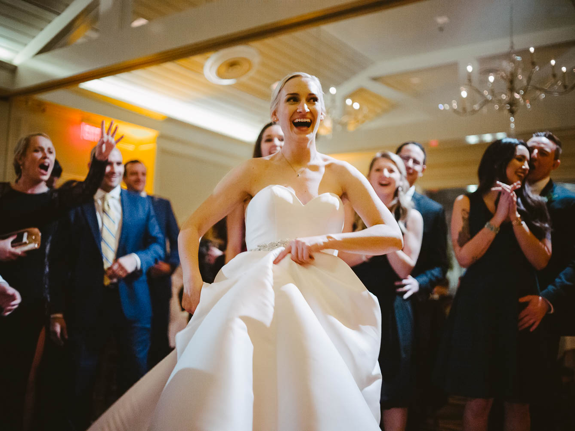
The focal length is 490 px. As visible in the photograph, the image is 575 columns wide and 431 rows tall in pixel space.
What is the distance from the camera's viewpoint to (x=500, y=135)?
336 cm

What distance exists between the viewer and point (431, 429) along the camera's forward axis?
11.2 feet

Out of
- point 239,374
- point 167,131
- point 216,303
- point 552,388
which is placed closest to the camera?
point 239,374

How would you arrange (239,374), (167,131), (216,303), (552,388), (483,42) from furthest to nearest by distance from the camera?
(167,131), (483,42), (552,388), (216,303), (239,374)

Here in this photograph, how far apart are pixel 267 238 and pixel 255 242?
0.07 m

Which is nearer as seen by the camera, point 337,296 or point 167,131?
point 337,296

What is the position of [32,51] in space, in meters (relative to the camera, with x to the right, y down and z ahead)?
(-1.98, -1.27, 3.76)

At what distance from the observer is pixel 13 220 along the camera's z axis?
3320 millimetres

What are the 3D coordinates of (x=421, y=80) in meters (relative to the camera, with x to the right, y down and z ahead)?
(0.99, -1.00, 3.65)

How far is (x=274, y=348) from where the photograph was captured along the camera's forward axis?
163cm

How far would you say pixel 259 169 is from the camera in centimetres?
208

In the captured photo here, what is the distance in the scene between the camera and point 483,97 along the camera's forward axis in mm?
3756

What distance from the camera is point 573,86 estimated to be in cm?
293

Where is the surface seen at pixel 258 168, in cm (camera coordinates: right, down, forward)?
(-13, -20, 207)

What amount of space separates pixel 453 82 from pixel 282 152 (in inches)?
85.2

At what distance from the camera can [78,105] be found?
3894 millimetres

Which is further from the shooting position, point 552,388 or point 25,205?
point 25,205

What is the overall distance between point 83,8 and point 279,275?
309cm

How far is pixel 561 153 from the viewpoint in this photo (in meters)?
2.81

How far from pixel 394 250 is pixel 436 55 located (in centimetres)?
224

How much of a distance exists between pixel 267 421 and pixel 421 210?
1937 millimetres

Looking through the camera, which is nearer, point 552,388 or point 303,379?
point 303,379

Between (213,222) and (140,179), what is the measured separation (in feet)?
6.97
